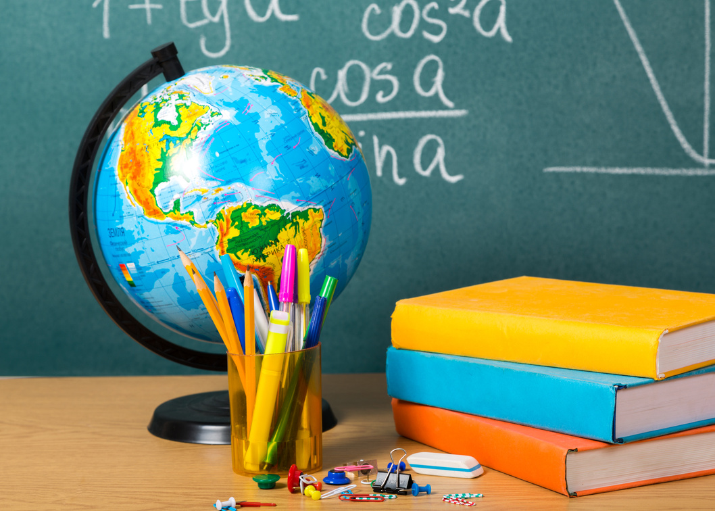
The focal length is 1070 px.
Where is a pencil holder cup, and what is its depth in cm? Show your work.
Position in the image: (275, 412)
Edge pixels: (274, 472), (278, 353)
Size in the image = sqrt((278 - 274)^2 + (472 - 353)^2) = 119 px
True size ≈ 9.5 cm
Depth = focal length * true size / size in the image = 1070 * 9.5 / 119 = 85.4 cm
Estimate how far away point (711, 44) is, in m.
1.27
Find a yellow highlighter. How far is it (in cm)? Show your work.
Position in the image: (267, 390)
Edge pixels: (253, 469), (281, 311)
Size in the image = sqrt((281 - 253)^2 + (469 - 311)^2) = 160 px
True size ≈ 12.5 cm
Depth = focal length * true size / size in the image = 1070 * 12.5 / 160 = 83.6 cm
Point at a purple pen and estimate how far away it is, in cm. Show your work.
Position in the image: (288, 292)
Edge pixels: (288, 245), (290, 350)
Size in the image = sqrt((290 - 288)^2 + (350 - 245)^2) = 105 px
True size ≈ 8.4 cm
Depth = focal length * true size / size in the image = 1070 * 8.4 / 105 = 85.6 cm
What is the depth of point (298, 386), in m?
0.85
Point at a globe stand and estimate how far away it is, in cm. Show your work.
Position in the image: (181, 409)
Edge pixels: (101, 106), (195, 440)
Size in the image = sqrt((195 - 101)^2 + (440 - 106)^2) = 347 px
True size ≈ 32.3 cm
Depth = focal length * true size / size in the image = 1070 * 32.3 / 347 = 99.6 cm
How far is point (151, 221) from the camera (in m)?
0.91
